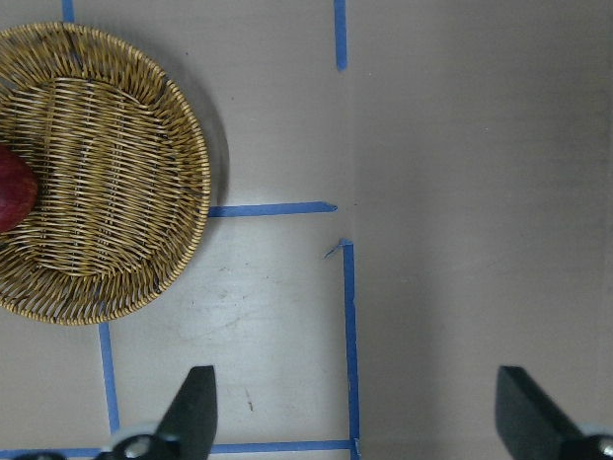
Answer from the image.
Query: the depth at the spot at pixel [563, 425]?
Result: 11.1 centimeters
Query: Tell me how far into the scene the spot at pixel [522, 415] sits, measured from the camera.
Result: 12.6 centimeters
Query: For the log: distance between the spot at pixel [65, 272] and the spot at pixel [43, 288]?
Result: 2.2 centimeters
